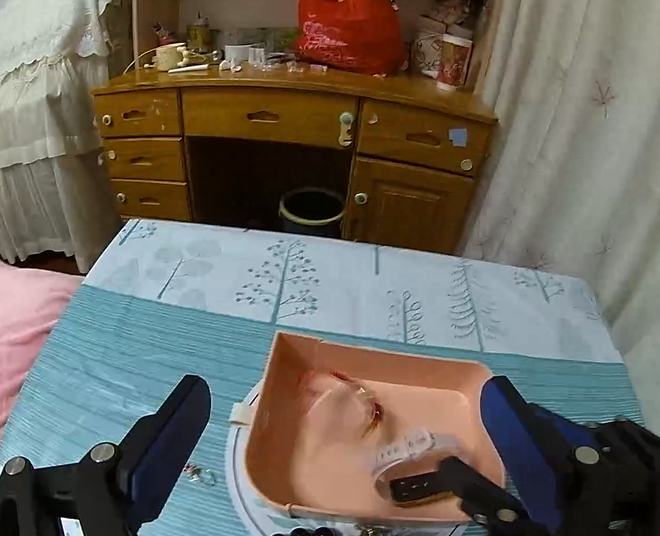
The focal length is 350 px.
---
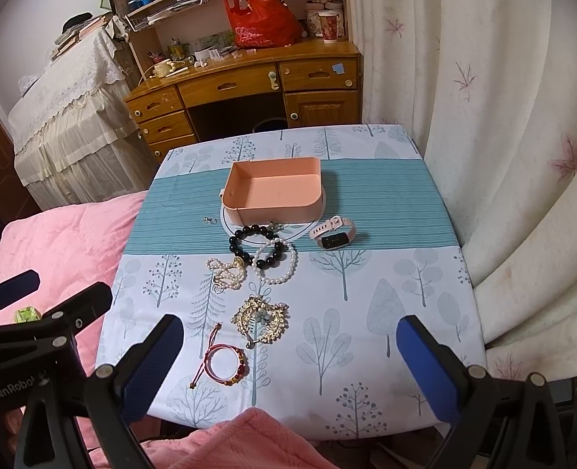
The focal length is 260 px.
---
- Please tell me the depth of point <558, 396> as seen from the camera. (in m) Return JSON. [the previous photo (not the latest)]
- {"value_m": 0.286}
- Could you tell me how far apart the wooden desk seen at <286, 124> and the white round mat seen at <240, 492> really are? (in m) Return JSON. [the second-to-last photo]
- {"value_m": 0.847}
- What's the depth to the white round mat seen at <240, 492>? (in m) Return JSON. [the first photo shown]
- {"value_m": 0.214}
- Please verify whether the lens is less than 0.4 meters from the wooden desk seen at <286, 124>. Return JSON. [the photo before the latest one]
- {"value": false}
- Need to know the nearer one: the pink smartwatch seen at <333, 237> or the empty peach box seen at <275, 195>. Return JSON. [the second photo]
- {"value": "pink smartwatch"}
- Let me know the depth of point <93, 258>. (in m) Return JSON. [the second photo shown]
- {"value_m": 0.651}
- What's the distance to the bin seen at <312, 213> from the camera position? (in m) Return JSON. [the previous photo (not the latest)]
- {"value_m": 1.272}
